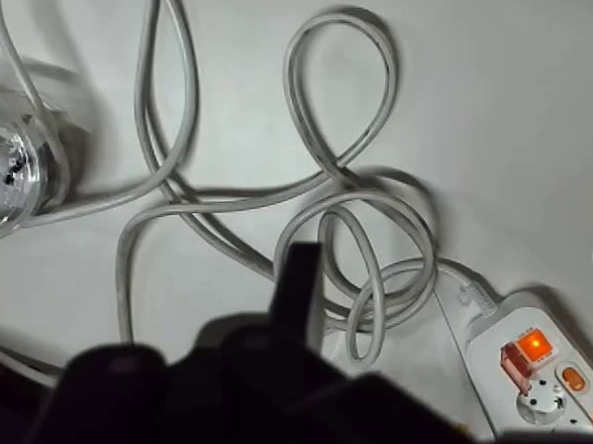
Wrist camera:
Operator: Camera-to-pixel (251, 266) range, in mm? Leave out the unit.
Robot: 623
Operator: need distance pixel (524, 126) to pixel (501, 66)
Report lengths in mm. Leave out the unit.
Robot: 51
Operator: Distance of pixel (216, 5) from the lens, in mm? Leave out the unit.
Robot: 581
